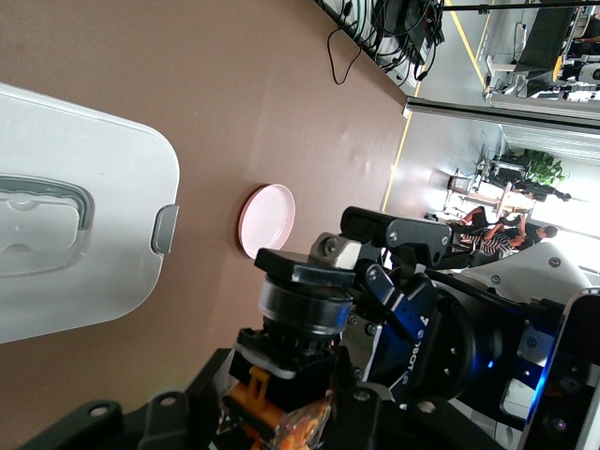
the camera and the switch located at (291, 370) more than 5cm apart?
yes
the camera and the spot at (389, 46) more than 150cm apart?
no
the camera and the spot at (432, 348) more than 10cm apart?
yes
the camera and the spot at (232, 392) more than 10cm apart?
yes
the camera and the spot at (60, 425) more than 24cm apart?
no
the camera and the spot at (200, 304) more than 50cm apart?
yes
